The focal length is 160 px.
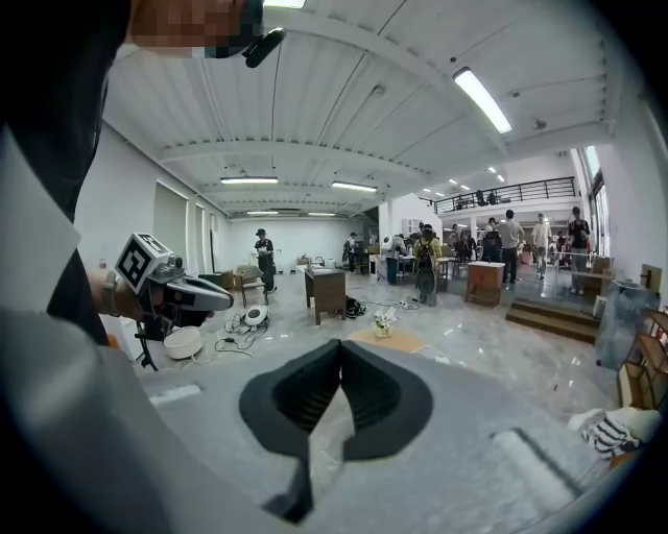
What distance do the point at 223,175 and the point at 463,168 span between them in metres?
5.294

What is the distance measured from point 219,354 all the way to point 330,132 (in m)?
3.345

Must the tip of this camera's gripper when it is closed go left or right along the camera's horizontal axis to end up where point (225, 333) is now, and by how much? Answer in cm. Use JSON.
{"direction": "left", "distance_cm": 159.6}

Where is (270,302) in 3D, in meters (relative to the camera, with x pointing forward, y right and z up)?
(3.174, -1.436, -0.855)

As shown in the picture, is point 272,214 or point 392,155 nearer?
point 392,155

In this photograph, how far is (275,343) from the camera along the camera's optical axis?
174.4 centimetres

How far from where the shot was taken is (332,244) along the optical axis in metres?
5.723

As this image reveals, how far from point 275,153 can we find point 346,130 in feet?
3.864

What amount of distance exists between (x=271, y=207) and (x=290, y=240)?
131.8 cm

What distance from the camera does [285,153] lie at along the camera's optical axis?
87.04 inches

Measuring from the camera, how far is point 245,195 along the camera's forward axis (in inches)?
164.98

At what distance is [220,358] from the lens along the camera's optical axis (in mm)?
1353

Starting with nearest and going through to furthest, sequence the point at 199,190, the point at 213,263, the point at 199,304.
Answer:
the point at 199,304
the point at 199,190
the point at 213,263

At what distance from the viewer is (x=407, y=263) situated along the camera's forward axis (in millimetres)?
4523

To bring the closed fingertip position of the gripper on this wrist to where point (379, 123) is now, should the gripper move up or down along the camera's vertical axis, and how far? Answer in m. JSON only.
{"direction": "up", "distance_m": 2.058}

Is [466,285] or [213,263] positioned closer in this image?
[466,285]

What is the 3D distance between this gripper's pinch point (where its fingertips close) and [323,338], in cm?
200.1

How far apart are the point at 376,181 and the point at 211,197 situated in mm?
4858

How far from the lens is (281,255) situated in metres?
5.327

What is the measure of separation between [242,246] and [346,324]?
15.509 ft

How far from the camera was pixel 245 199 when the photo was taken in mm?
4533

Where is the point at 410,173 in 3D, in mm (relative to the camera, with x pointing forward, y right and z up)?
(3084, 1612, 1992)

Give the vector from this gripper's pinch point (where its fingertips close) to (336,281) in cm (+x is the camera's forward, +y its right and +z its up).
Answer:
(214.3, -1.7, -20.7)

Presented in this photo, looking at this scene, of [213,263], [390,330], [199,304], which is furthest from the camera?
[213,263]

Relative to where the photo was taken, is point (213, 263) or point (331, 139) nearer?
point (331, 139)

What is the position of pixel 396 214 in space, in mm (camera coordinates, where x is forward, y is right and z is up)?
(5266, 2031, 1712)

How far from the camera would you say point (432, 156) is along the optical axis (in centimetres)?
254.7
